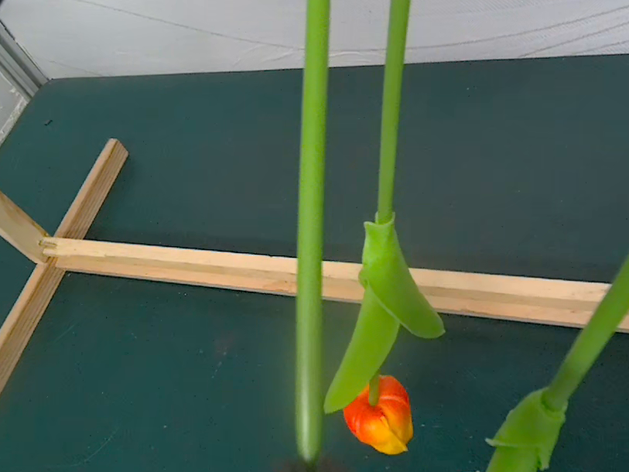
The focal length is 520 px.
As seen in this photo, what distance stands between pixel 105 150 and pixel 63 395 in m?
0.246

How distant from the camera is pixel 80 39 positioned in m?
0.656

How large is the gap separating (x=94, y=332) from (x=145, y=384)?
0.259ft

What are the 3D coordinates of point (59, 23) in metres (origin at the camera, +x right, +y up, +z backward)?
(-0.328, 0.256, -0.645)

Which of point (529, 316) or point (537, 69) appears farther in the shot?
point (537, 69)

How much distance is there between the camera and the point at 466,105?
493mm

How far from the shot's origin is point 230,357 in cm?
41.1

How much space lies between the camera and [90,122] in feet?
2.111

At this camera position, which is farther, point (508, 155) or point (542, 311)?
point (508, 155)

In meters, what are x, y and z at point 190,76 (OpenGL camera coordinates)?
(-0.155, 0.189, -0.640)

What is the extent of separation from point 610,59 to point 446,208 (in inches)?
8.31

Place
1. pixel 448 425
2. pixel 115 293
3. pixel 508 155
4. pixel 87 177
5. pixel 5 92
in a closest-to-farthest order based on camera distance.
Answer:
pixel 448 425 < pixel 508 155 < pixel 115 293 < pixel 87 177 < pixel 5 92

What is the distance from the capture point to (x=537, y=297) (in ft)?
1.109

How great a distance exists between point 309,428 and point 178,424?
0.324m

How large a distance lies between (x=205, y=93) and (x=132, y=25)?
0.122 metres

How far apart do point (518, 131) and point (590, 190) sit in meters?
0.081

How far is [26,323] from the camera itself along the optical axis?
1.507 ft

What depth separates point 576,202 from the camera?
1.331ft

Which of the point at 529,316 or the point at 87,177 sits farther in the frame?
the point at 87,177

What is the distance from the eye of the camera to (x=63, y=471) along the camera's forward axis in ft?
1.298

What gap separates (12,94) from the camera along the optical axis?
27.65 inches

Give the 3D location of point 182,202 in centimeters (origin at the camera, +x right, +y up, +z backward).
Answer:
(-13.3, 3.3, -51.9)

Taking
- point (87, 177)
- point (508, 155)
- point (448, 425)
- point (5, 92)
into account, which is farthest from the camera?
point (5, 92)
